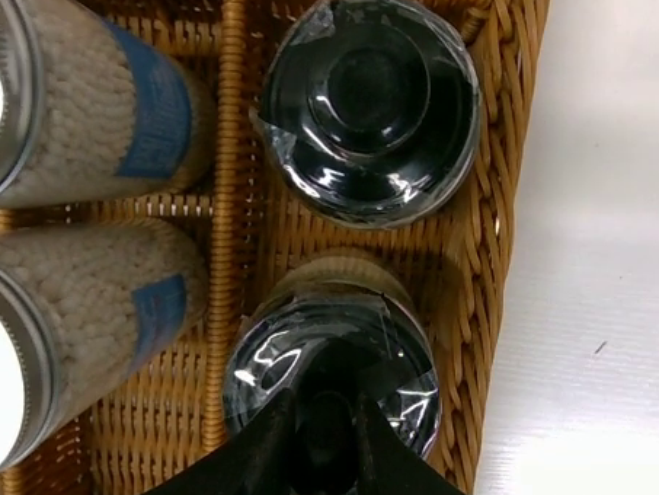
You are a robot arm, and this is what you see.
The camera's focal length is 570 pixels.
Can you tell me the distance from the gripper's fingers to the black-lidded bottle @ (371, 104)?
74 mm, roughly.
